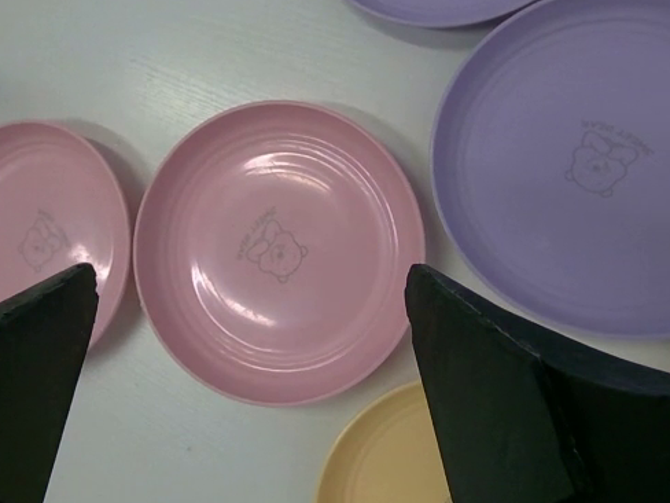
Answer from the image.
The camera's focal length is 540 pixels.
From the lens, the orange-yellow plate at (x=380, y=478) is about 33.9 cm away.
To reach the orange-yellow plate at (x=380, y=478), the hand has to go right.
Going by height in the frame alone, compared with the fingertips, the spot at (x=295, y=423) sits lower.
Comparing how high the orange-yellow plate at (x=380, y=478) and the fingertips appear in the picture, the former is lower.
